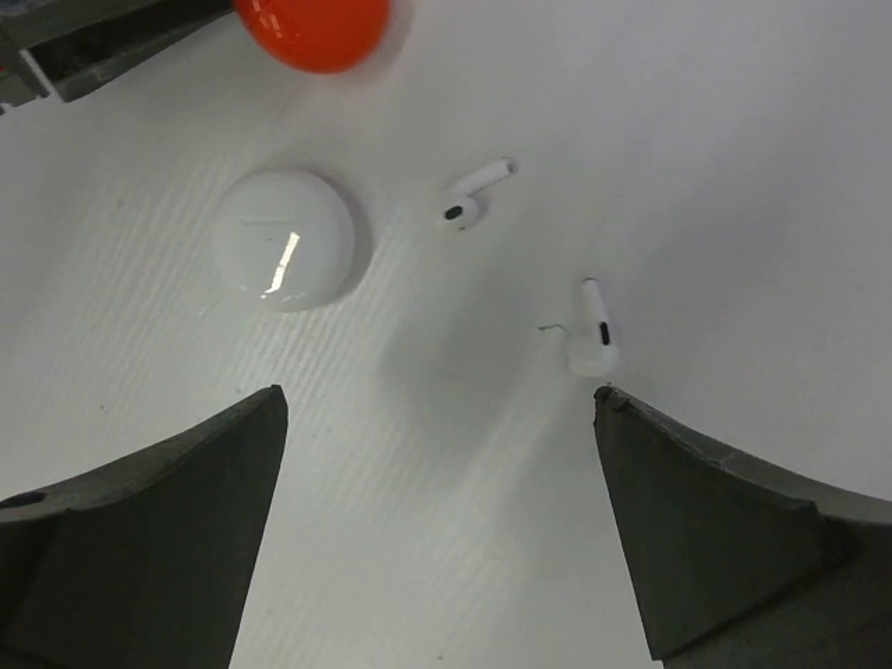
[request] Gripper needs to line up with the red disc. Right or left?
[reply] left
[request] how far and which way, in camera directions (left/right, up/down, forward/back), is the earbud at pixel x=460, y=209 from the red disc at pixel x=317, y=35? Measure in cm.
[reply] right: 4.4 / down: 5.0 / forward: 1.2
